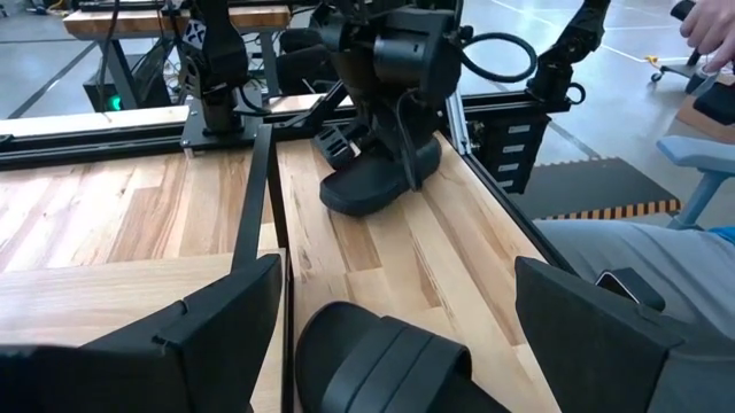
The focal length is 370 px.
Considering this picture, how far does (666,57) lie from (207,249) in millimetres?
4605

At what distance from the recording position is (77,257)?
417mm

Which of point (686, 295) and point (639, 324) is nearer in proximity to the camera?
point (639, 324)

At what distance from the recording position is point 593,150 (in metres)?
2.45

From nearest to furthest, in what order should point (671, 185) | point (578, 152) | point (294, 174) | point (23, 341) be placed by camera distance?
point (23, 341)
point (294, 174)
point (671, 185)
point (578, 152)

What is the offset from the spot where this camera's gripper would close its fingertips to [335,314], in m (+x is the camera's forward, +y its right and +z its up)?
(0.218, -0.040, -0.074)

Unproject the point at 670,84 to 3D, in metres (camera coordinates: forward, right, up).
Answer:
(3.396, 2.773, 1.158)

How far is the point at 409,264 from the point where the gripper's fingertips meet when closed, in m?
0.31

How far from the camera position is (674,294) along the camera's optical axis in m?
0.63

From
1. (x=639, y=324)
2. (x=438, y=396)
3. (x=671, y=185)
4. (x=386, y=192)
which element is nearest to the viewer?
(x=639, y=324)

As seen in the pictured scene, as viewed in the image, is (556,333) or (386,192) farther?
(386,192)

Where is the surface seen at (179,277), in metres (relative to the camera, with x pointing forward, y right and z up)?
(0.338, -0.174, -0.062)

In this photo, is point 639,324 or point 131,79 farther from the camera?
point 131,79

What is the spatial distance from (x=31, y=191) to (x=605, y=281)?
0.72 m

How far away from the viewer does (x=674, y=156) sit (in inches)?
27.97

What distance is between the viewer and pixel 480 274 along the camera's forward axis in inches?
16.07

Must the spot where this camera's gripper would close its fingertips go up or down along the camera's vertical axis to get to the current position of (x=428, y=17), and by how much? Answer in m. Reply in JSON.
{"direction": "up", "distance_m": 0.185}

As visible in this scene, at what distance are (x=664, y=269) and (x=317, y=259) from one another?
0.63 m

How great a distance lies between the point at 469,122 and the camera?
70.4cm

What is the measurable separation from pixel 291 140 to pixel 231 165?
0.373 ft

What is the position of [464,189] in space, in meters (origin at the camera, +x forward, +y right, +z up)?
(0.530, 0.135, 0.028)

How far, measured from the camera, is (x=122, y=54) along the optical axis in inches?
58.50

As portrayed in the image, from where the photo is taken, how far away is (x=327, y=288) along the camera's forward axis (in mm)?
389

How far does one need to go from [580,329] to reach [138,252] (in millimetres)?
467

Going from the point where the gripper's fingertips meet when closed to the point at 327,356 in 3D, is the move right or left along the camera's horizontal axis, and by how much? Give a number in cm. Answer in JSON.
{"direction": "left", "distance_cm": 4.4}

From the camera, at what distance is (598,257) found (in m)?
0.70

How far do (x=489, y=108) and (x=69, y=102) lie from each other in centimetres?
329.4
